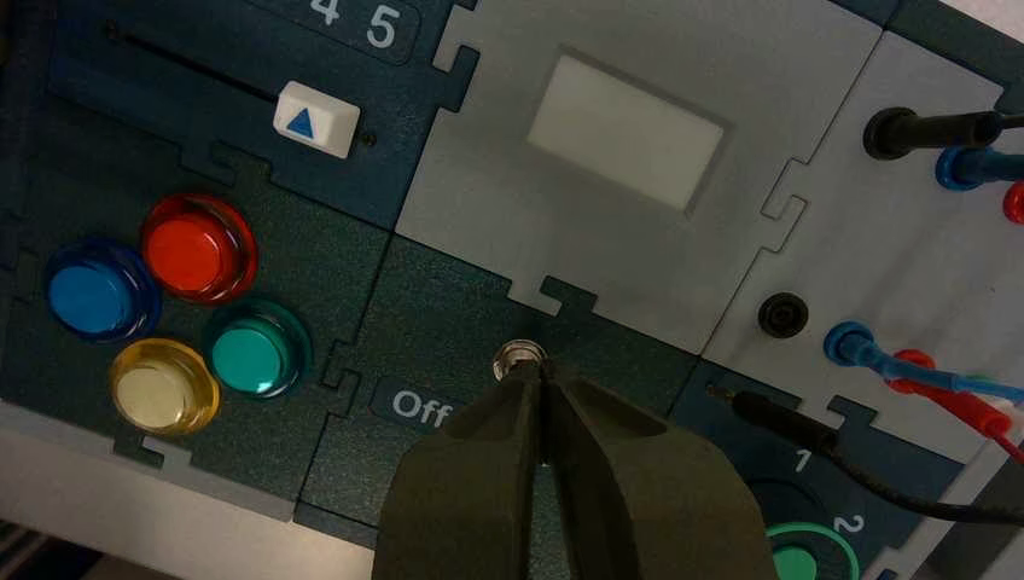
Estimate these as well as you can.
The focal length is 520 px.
**Question:** Longest side of the pale rectangular plate at column 626, row 131 — how long?
(1) 7.5 centimetres
(2) 5.0 centimetres
(3) 3.4 centimetres
**Answer:** (2) 5.0 centimetres

**Question:** teleop here, will the pale rectangular plate at column 626, row 131 fit between the pads at 6 centimetres open?
(1) No
(2) Yes
**Answer:** (2) Yes

